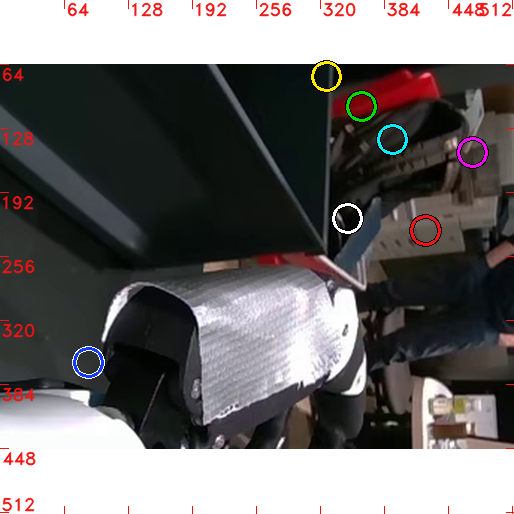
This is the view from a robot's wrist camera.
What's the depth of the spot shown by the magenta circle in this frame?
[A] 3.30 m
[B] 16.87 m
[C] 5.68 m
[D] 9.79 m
A
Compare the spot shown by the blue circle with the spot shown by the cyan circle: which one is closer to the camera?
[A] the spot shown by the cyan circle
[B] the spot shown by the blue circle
B
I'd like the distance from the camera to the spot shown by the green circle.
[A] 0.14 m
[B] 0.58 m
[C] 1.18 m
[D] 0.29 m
C
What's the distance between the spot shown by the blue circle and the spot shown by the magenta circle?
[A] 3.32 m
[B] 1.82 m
A
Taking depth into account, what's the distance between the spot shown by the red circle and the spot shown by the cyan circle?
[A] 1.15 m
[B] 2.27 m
B
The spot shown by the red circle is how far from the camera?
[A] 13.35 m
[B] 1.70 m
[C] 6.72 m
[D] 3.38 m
D
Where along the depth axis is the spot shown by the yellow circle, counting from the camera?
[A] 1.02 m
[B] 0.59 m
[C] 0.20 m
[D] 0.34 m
D
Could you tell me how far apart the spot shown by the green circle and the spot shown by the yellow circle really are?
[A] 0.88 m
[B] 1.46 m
A
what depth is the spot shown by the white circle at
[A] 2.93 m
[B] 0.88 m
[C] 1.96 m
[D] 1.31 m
D
